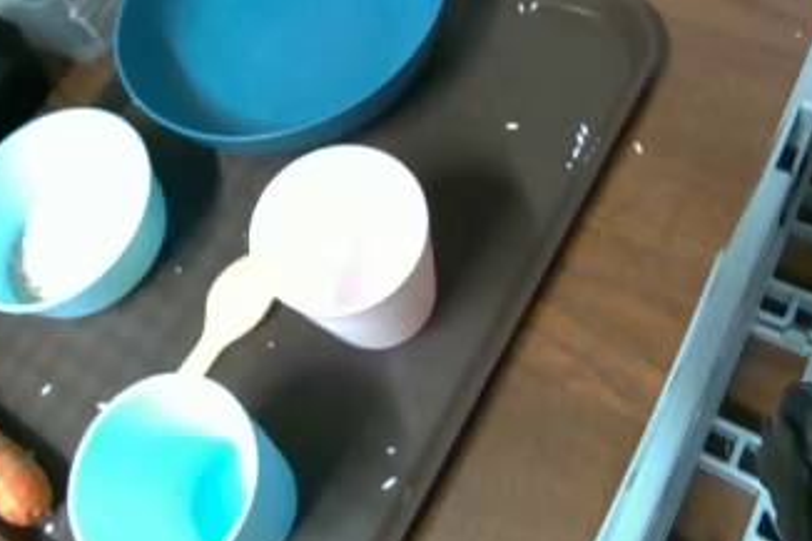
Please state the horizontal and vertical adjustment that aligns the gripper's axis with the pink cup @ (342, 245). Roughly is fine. Left 1 centimeter, down 11 centimeters.
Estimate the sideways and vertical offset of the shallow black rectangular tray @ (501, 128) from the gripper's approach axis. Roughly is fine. Right 8 centimeters, down 9 centimeters.
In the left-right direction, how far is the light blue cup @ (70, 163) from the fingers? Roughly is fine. Left 17 centimeters.
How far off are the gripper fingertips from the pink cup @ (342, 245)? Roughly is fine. About 26 centimeters.
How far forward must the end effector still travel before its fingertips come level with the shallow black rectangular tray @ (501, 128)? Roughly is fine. About 34 centimeters.
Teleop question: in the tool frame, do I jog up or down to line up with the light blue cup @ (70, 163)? Down.
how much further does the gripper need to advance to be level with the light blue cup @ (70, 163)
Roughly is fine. About 36 centimeters.
